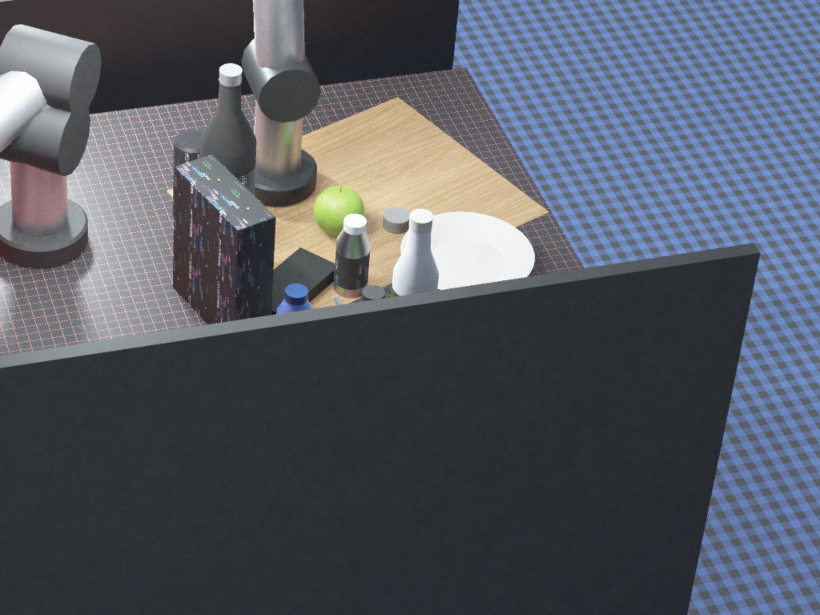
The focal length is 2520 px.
Question: How far is the box located at (221, 244) from me, looking through this camera?
Answer: about 330cm

Question: Find the depth of point (111, 77).
Answer: about 384cm

Question: How far away does the cylinder located at (396, 219) sit from the point where this was shot?
Answer: about 359cm

Question: Depth of the bottle located at (351, 258) from the viewer?
Answer: about 343cm

Question: Along the optical axis, what's the offset from point (363, 282) to point (556, 202)?
Answer: about 124cm

Question: please estimate depth for the plate located at (477, 250)
Answer: about 357cm

